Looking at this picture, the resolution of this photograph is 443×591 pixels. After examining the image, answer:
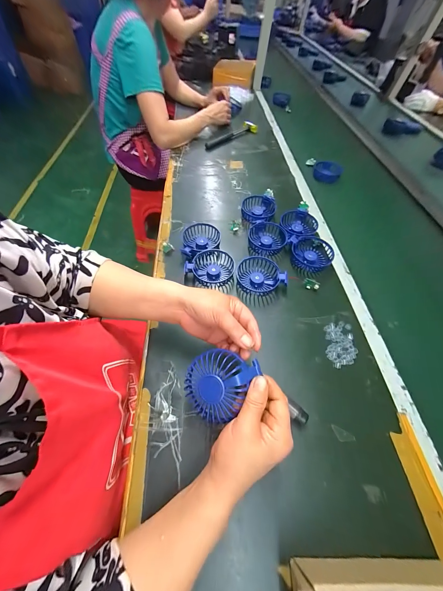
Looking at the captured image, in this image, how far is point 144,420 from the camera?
1.116 ft

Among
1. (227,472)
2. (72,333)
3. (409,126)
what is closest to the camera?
(227,472)

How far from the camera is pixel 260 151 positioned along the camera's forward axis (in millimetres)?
748

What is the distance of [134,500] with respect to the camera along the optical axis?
29.6cm

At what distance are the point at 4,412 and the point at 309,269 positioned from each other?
0.504 metres

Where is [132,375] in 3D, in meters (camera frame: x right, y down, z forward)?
(-0.150, 0.133, 0.376)

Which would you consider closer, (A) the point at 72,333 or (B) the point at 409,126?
(A) the point at 72,333

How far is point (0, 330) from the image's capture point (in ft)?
0.589

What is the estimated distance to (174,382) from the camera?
1.214 feet

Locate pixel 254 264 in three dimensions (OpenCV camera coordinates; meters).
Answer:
(0.071, -0.072, 0.490)

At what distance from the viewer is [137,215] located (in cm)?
110.6

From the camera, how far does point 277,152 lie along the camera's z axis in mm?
740

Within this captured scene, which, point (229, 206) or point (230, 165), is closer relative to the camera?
point (229, 206)

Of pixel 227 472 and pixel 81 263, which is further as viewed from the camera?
pixel 81 263

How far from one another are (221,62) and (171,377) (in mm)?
1458

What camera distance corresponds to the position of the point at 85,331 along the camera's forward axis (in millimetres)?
287

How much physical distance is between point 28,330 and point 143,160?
84.2 centimetres

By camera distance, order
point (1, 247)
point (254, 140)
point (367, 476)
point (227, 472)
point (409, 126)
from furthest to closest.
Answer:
1. point (409, 126)
2. point (254, 140)
3. point (367, 476)
4. point (227, 472)
5. point (1, 247)

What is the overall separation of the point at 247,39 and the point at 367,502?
2.697 meters

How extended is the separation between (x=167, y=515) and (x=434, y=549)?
313 mm

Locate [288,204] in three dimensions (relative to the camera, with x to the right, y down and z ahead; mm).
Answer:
(197, -272, 648)

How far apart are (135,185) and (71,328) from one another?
92.4 centimetres

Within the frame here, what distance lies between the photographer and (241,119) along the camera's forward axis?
0.848 metres
